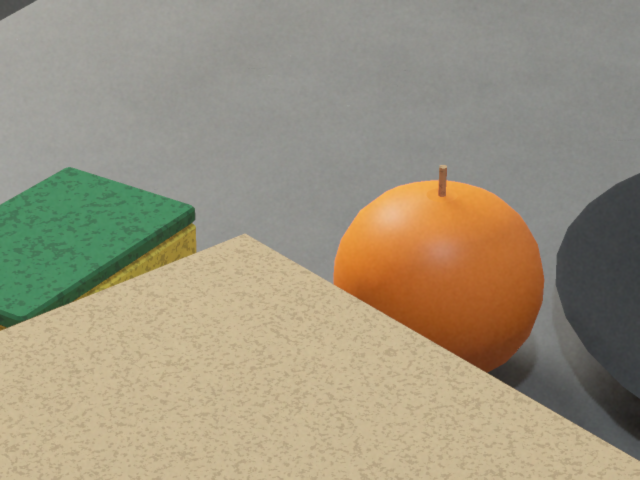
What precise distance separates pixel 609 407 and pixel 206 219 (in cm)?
18.9

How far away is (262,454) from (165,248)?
145mm

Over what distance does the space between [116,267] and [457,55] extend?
302mm

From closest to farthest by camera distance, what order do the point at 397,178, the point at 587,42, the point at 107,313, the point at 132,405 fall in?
the point at 132,405 < the point at 107,313 < the point at 397,178 < the point at 587,42

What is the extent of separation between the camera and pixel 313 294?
509 millimetres

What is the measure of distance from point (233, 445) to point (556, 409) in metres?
0.137

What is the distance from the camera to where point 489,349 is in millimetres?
519

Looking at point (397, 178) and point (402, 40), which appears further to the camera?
point (402, 40)

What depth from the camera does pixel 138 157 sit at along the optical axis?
695mm

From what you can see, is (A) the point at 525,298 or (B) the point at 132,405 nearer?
(B) the point at 132,405

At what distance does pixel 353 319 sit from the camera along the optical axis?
0.496 m

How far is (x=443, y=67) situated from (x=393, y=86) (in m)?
0.034

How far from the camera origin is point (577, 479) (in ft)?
1.401

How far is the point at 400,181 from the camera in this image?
2.221 ft

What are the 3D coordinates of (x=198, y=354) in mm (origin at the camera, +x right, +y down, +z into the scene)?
(-35, 33, 478)

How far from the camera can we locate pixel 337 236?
0.635 metres

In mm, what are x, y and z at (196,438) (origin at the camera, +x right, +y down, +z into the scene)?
(-33, 53, 442)

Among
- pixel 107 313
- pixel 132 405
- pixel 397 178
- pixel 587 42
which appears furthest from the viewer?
pixel 587 42

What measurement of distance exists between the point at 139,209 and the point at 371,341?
0.124 m

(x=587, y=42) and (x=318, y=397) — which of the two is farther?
(x=587, y=42)

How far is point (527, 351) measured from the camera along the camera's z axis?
22.20 inches

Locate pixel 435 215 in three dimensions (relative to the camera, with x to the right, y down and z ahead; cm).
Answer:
(3.6, -0.8, 51.7)

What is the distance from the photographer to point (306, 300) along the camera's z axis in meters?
0.506
